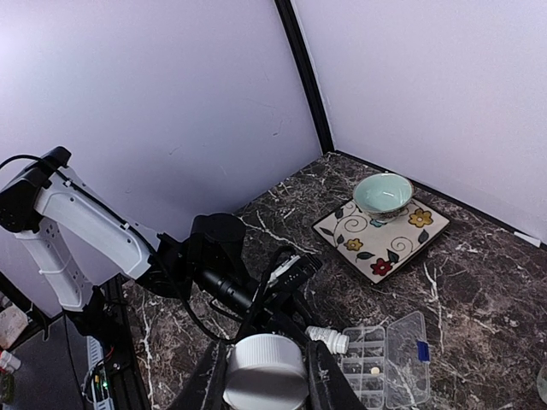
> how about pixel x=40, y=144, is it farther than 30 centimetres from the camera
yes
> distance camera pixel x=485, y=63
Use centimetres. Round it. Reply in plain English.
Relative to the camera, pixel x=485, y=63 sits at a depth of 34 centimetres.
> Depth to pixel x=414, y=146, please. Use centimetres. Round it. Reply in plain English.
From the viewpoint of this photo, pixel x=414, y=146 is 59 centimetres away.
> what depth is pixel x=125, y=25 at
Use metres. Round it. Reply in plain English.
Seen from the camera, pixel x=125, y=25 lies at a depth of 0.51 metres.
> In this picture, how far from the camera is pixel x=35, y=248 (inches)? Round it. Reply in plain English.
Along the camera's viewing axis, pixel x=35, y=248 is 14 inches out.
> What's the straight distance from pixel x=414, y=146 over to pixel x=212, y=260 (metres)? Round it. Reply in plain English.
The distance separating pixel x=414, y=146 and pixel x=212, y=260 is roughly 0.50 metres.
